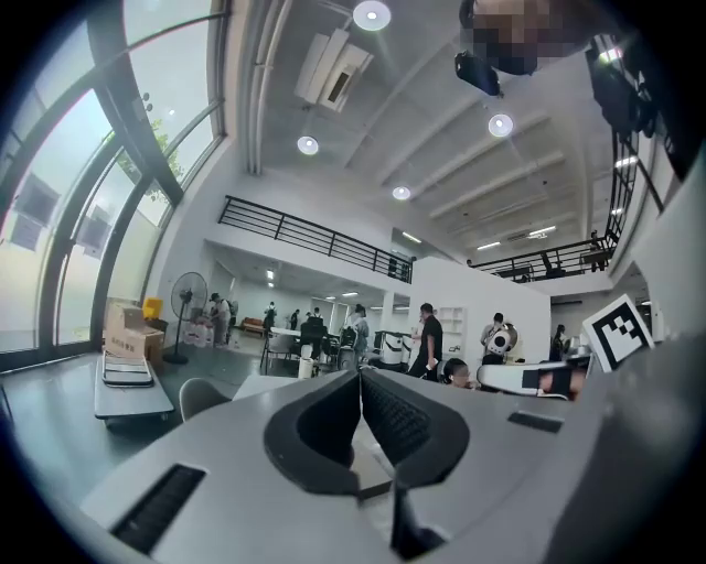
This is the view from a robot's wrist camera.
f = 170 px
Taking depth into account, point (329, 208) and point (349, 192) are 1.0 m apart.
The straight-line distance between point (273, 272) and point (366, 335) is 3.9 m.
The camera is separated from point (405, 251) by 7.2 m.
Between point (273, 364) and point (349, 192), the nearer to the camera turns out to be point (273, 364).
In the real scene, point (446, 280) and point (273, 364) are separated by 4.6 m, point to point.
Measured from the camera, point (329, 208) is 4.6 m away.
